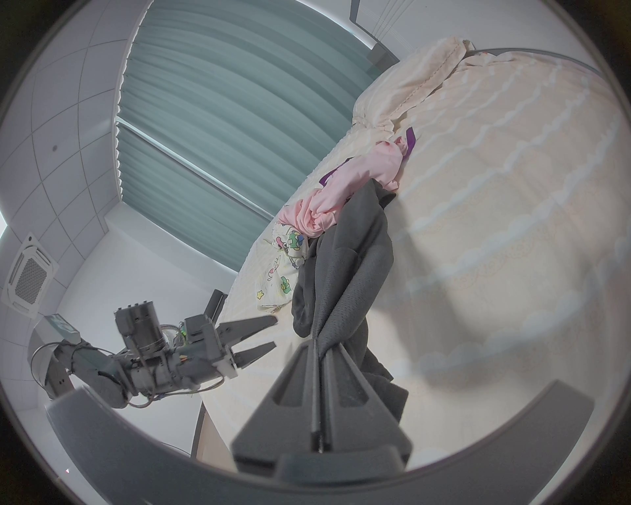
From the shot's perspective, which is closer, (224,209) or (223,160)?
(223,160)

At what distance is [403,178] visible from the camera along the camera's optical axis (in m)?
0.262

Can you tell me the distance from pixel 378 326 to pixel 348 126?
4.893 ft

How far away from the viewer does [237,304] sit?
895 millimetres

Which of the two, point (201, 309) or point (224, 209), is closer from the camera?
point (224, 209)

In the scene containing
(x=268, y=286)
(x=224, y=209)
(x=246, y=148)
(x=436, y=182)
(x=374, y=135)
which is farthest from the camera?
(x=224, y=209)

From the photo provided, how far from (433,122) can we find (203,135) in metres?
1.876

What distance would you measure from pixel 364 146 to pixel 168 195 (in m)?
2.590

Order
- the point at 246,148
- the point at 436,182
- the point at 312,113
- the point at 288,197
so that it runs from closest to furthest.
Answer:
the point at 436,182, the point at 312,113, the point at 246,148, the point at 288,197

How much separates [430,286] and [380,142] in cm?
33.8

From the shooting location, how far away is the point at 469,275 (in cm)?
11.6

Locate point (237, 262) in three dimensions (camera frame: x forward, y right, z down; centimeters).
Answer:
(277.4, -132.5, 17.7)

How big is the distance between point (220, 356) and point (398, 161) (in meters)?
0.397

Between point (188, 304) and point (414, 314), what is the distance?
3269mm

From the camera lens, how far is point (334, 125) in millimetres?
1169

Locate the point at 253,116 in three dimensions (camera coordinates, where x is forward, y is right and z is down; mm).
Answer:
(1149, -516, -1138)

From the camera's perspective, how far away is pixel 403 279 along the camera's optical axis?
0.576 feet

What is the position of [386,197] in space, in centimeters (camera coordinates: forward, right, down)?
(26.5, 12.0, -9.1)

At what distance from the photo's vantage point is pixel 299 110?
1.104 metres

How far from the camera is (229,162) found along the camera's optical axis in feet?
4.852

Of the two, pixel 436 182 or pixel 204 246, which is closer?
pixel 436 182

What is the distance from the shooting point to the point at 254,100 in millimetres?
1043

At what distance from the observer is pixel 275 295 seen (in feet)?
1.243
